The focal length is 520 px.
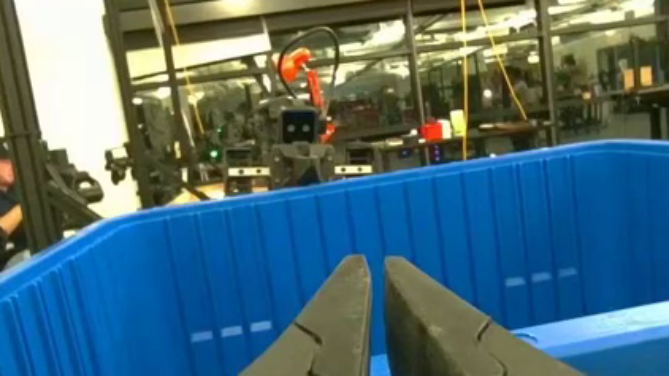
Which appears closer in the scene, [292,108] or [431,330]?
[431,330]

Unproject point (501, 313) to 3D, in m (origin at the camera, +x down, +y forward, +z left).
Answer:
(0.140, 0.579, -0.187)

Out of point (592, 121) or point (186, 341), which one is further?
point (592, 121)

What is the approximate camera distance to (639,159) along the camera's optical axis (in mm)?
523

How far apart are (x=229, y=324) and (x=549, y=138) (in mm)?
4889

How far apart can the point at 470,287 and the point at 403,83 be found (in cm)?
471.4

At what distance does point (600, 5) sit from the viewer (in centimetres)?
501.0

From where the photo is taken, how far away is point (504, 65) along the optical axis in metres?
5.060

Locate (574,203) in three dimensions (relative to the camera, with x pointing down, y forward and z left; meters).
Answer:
(0.018, 0.583, -0.271)

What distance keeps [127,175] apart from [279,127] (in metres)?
1.870

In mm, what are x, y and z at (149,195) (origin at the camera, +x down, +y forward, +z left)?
(33, 2164, 771)

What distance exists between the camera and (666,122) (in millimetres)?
4126

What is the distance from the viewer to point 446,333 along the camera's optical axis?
73 millimetres

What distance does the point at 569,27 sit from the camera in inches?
197.95

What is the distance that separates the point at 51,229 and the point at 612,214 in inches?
26.62

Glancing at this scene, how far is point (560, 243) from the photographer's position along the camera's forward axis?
0.583m

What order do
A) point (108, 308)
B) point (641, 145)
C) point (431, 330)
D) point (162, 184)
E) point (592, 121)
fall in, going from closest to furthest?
point (431, 330) < point (108, 308) < point (641, 145) < point (162, 184) < point (592, 121)

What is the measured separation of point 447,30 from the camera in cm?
509.2

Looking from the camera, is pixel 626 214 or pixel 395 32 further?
pixel 395 32

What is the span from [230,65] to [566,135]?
3407 millimetres

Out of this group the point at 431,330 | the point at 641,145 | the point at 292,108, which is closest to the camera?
the point at 431,330

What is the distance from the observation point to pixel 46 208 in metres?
0.666

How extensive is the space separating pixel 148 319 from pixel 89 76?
409.6 centimetres
